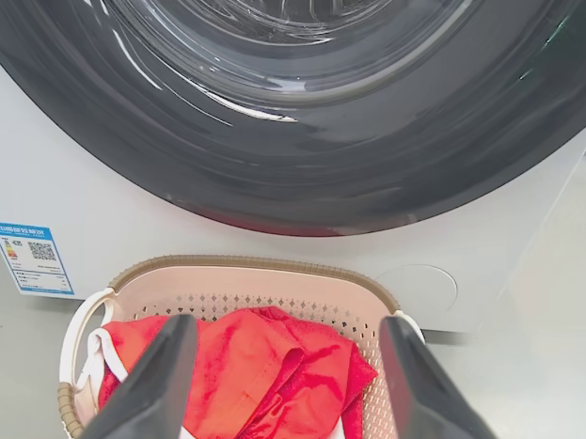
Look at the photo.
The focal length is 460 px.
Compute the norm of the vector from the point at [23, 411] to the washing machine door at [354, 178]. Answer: approx. 411 mm
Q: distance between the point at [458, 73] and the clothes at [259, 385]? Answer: approx. 301 mm
